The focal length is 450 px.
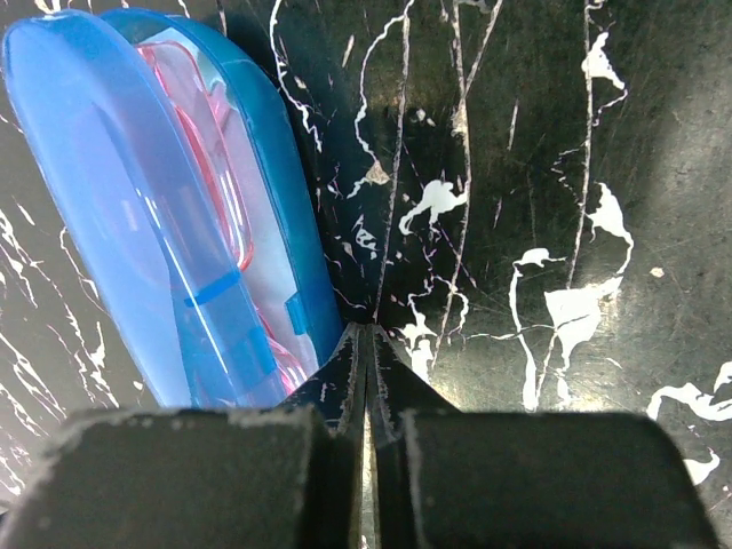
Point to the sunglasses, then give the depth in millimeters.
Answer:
(217, 206), 103 millimeters

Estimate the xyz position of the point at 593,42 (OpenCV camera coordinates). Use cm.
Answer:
(4.6, -4.9, 9.2)

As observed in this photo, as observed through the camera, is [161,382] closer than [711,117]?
No

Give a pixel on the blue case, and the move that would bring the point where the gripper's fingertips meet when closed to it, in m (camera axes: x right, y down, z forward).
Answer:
(103, 206), offset (-0.059, -0.036, -0.048)

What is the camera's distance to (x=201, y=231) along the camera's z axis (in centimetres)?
9.8

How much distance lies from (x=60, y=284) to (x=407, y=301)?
0.573ft

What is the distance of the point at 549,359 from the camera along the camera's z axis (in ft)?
0.430

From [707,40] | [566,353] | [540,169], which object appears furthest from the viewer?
[566,353]

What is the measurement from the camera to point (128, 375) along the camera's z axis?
228 mm

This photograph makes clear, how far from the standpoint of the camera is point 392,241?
0.434 feet

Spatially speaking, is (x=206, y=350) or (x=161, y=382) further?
(x=161, y=382)

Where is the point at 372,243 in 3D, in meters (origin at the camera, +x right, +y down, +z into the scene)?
(0.001, -0.011, 0.135)

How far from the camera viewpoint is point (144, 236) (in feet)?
0.322

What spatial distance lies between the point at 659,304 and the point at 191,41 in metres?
0.129

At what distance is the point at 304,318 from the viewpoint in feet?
0.392

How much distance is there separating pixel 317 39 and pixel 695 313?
117 mm

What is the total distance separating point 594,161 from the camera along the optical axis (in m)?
0.102

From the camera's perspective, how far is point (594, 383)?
12.9 centimetres

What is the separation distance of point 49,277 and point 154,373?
12.5 cm
